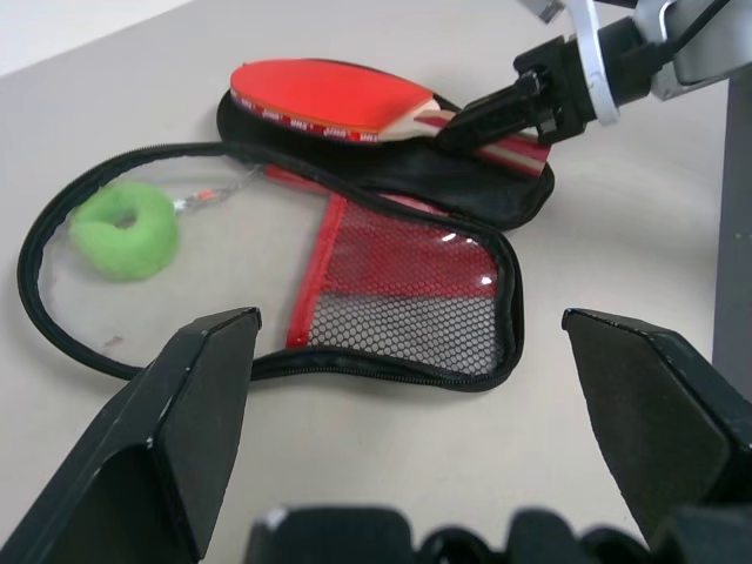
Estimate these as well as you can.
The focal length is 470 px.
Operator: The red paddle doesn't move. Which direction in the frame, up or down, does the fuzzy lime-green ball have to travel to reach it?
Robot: Up
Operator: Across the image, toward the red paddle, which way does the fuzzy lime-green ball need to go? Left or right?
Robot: Right
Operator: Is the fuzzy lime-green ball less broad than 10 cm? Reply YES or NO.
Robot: YES
